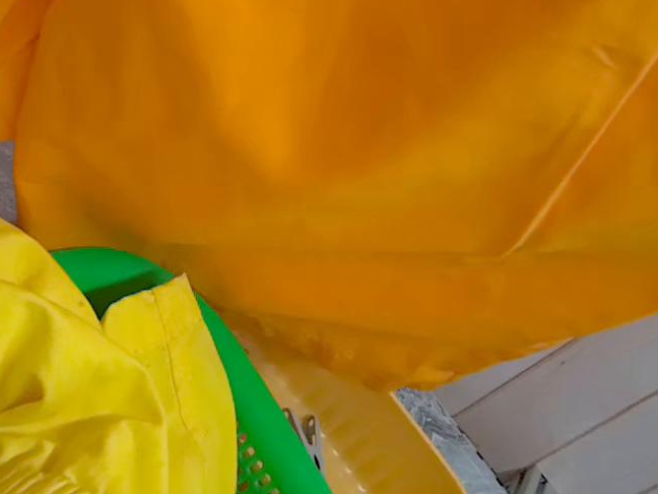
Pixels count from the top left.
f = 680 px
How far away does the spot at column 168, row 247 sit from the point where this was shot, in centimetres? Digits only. 32.0
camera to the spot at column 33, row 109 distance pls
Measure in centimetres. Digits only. 29.5
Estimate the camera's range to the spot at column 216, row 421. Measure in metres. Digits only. 0.311
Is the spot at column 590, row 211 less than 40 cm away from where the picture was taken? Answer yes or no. yes
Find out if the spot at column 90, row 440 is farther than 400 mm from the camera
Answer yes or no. no
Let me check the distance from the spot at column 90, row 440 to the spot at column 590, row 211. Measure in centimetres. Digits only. 18.3
